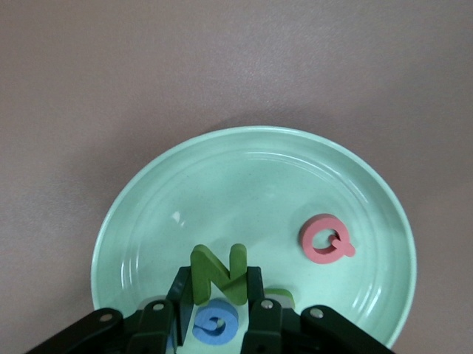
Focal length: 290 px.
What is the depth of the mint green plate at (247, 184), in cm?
16.8
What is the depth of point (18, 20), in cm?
16.2
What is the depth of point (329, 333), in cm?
9.6
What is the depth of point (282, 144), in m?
0.167
